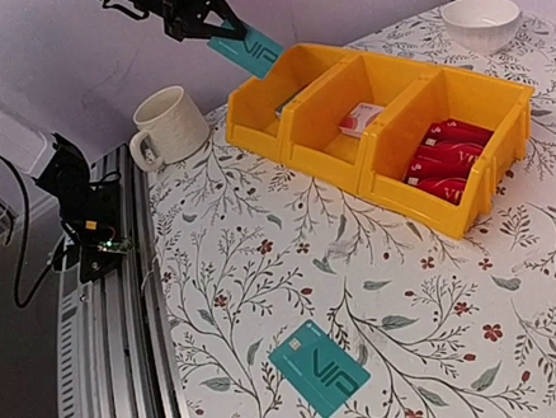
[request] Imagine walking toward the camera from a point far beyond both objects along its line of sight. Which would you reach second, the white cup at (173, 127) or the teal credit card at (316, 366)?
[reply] the teal credit card
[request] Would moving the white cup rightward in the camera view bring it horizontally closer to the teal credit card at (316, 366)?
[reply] yes
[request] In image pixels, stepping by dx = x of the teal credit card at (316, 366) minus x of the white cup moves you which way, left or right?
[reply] right
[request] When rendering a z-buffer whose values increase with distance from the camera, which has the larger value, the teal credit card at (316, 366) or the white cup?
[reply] the white cup
